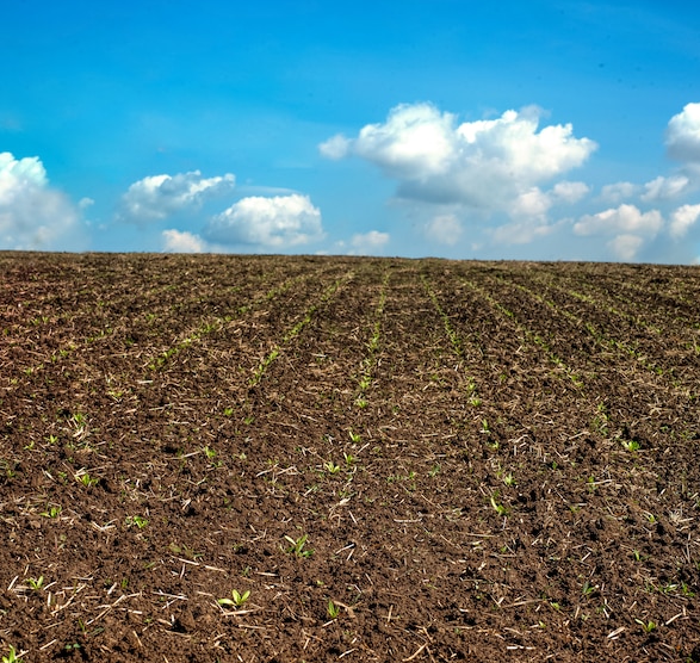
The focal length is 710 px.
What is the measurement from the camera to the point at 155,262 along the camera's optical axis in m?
21.2

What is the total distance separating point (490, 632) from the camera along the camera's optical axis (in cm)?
521

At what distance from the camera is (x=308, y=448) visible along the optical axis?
794cm

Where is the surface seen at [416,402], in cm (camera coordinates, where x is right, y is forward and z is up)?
(89, 940, -94)

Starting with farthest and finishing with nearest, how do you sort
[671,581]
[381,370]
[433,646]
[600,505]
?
[381,370]
[600,505]
[671,581]
[433,646]

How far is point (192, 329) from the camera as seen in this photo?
12.4m

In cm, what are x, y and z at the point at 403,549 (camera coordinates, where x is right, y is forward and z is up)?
(47, 622, -191)

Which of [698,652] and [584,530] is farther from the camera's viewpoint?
[584,530]

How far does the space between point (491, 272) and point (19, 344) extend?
14.3 metres

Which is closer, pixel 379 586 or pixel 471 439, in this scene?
pixel 379 586

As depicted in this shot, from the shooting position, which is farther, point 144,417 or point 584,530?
point 144,417

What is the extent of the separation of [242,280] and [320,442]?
10.7 m

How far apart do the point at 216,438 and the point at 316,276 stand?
12.2 meters

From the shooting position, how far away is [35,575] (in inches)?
227

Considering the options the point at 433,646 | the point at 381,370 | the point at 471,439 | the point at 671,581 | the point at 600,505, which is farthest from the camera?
the point at 381,370

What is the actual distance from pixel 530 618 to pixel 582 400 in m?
4.85

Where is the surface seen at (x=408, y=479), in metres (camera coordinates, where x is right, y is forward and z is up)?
(0.61, 7.38, -1.55)

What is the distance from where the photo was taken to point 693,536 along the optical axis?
670cm

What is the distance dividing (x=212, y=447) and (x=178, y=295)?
8.33 m

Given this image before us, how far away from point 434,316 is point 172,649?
9.93 m

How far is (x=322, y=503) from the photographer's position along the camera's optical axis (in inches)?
271

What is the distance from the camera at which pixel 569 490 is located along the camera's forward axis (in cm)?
735

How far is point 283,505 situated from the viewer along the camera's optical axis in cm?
684
